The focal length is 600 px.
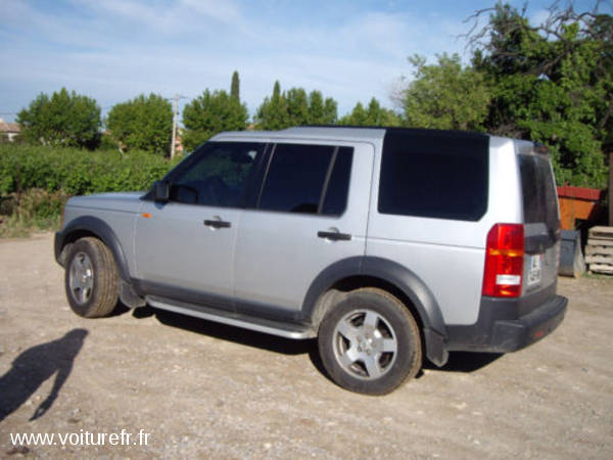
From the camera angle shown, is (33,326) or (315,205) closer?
(315,205)

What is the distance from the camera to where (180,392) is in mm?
4398

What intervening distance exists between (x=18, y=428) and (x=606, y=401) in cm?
421

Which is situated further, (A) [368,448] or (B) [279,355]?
(B) [279,355]

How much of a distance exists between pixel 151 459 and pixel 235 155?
9.09 ft

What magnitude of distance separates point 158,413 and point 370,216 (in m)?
2.02

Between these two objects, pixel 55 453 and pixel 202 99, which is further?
pixel 202 99

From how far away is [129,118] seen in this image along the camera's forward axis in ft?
240

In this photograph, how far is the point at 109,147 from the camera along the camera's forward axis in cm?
7344

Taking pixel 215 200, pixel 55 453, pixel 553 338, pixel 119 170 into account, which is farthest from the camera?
pixel 119 170

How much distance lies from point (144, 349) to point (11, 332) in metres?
1.37

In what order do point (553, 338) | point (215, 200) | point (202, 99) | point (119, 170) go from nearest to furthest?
point (215, 200) → point (553, 338) → point (119, 170) → point (202, 99)

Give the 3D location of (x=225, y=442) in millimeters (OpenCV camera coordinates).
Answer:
(-492, 1283, 3635)

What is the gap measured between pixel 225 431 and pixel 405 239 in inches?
70.1

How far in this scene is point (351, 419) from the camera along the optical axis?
408 cm

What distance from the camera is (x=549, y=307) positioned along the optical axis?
471 cm

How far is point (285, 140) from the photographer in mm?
5043

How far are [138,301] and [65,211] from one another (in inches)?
56.3

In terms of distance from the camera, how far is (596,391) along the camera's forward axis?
490 cm

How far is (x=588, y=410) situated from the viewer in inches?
176

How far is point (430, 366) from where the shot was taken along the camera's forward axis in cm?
541

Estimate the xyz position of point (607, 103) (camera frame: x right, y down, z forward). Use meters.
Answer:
(10.22, -4.28, 20.39)

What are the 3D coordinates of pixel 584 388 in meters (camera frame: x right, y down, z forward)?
(2.29, 1.31, 4.94)
